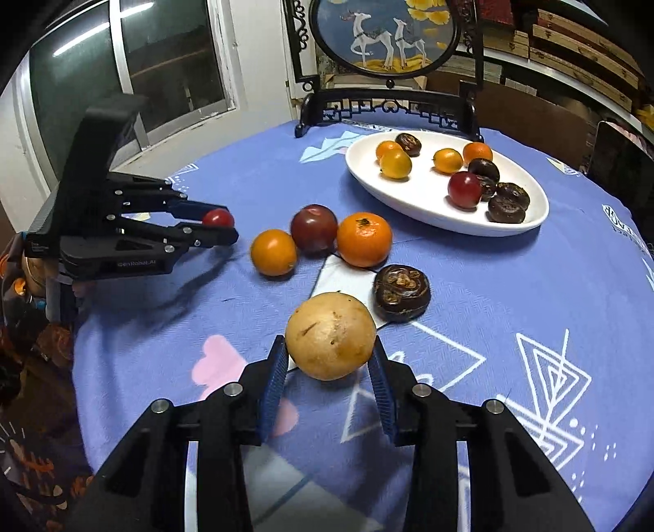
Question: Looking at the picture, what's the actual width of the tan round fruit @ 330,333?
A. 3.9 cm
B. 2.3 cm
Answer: A

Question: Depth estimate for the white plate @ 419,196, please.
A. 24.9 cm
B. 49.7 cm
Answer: A

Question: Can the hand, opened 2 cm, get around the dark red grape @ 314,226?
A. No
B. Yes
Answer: A

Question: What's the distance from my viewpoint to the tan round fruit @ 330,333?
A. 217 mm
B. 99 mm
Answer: B

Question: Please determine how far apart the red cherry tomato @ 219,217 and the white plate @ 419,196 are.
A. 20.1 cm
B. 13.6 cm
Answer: A

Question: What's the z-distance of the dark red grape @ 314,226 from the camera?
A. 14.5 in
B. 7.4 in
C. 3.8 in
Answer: B

